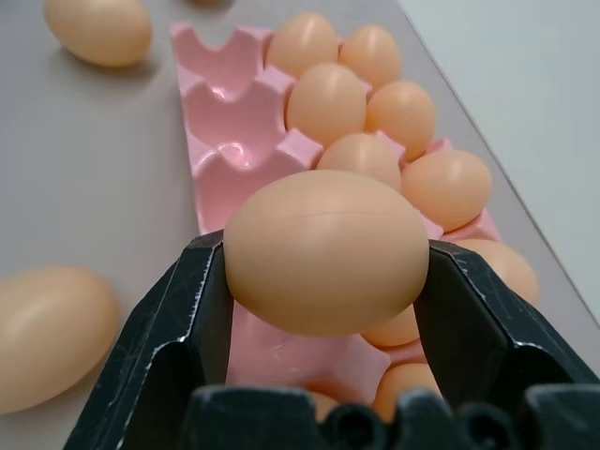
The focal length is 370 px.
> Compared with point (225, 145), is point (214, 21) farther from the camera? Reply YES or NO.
YES
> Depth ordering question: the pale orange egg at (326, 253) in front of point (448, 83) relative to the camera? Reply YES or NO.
YES
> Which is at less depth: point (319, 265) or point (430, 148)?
point (319, 265)
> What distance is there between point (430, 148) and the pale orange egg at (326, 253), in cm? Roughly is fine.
about 14 cm
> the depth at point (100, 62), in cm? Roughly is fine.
about 18 cm
